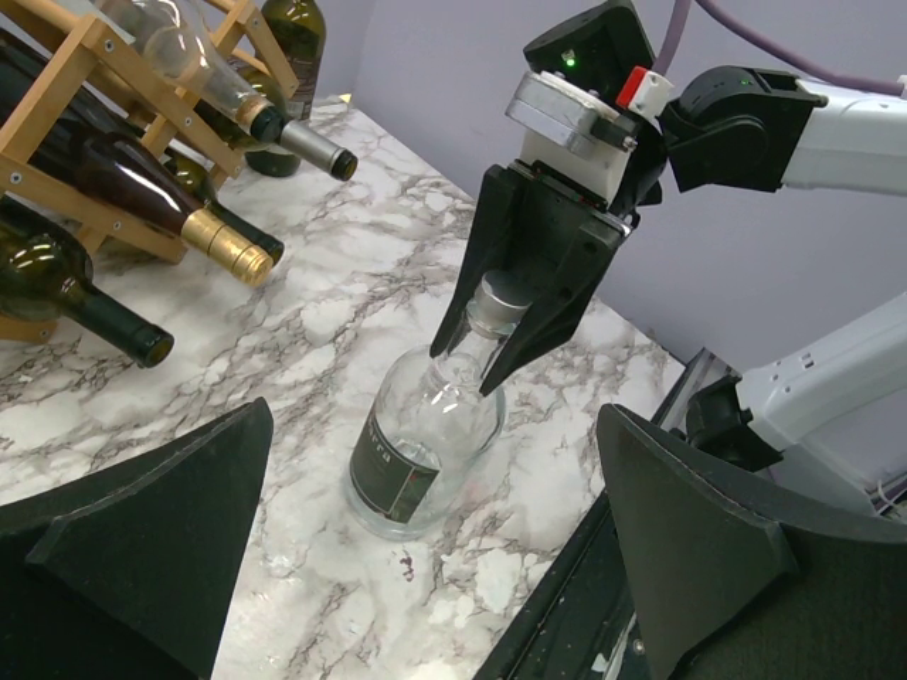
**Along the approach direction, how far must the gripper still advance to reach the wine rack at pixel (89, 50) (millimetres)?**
290

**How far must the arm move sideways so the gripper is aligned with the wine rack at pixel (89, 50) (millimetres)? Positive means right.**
-229

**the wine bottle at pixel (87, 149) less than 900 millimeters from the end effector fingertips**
yes

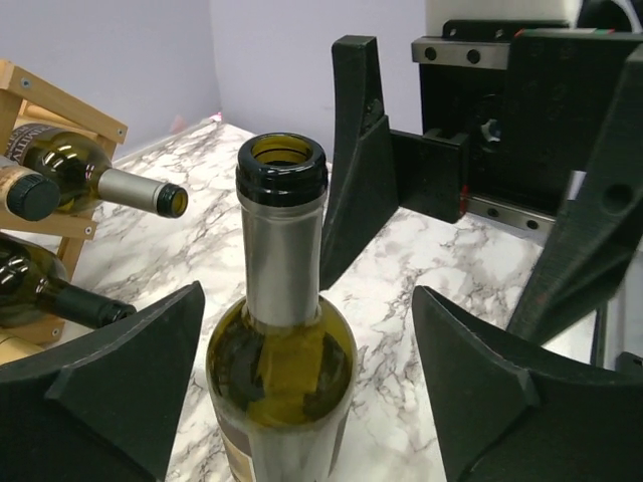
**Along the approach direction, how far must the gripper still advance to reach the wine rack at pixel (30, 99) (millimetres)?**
202

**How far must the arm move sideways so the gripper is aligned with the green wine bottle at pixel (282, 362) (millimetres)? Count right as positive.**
-10

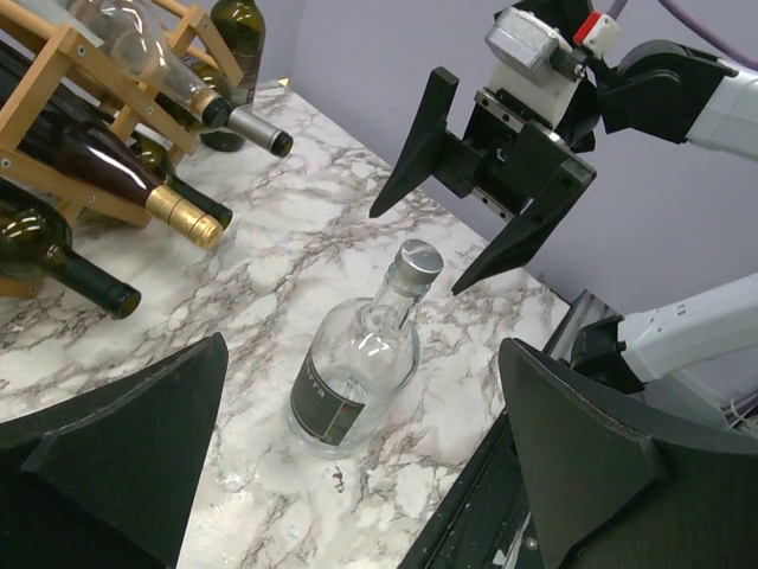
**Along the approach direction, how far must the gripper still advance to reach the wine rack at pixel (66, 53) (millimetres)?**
281

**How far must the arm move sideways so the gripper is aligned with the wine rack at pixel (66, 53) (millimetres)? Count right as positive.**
-234

